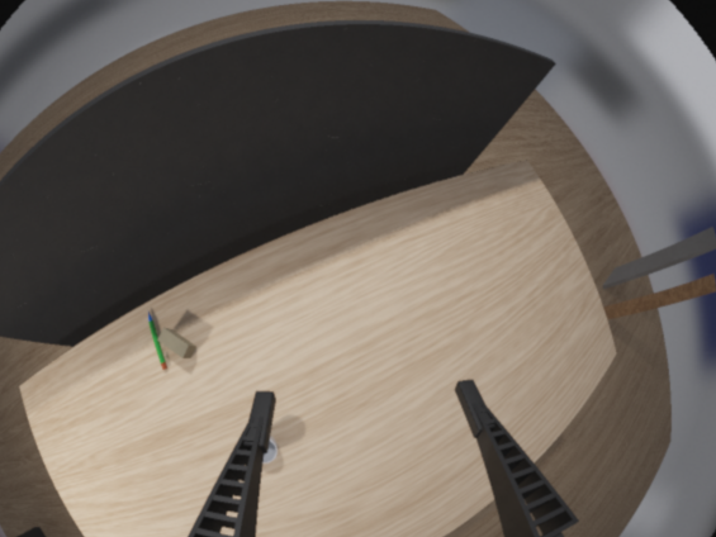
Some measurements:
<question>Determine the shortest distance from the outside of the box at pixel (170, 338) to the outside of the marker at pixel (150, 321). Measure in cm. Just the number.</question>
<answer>1.5</answer>
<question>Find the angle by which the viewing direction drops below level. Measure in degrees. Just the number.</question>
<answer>69</answer>
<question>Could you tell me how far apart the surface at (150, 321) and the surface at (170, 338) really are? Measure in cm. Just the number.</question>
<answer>8.1</answer>
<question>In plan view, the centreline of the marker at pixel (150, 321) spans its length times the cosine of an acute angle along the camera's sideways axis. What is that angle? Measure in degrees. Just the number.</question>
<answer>65</answer>
